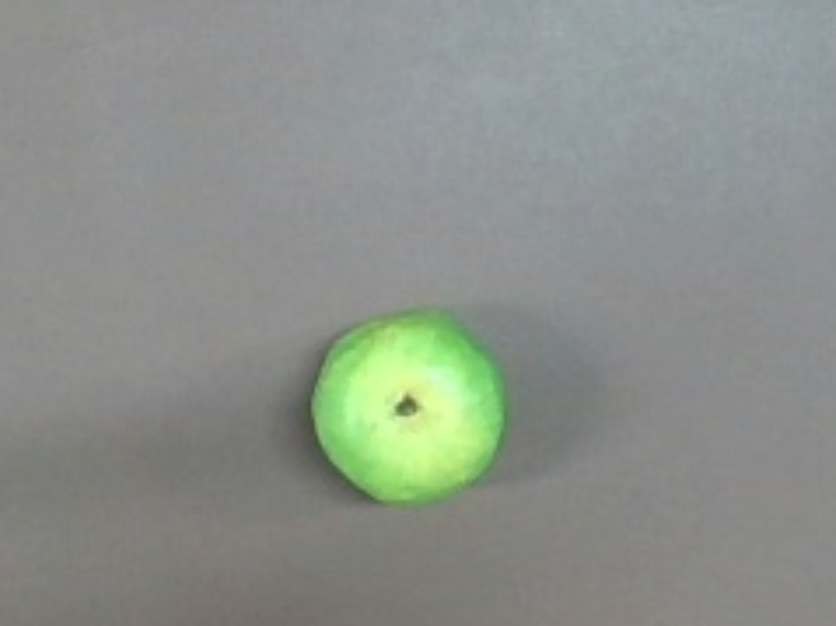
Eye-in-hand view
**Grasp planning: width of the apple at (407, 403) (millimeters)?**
It measures about 74 millimeters.

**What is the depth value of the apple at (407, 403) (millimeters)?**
523 millimeters.

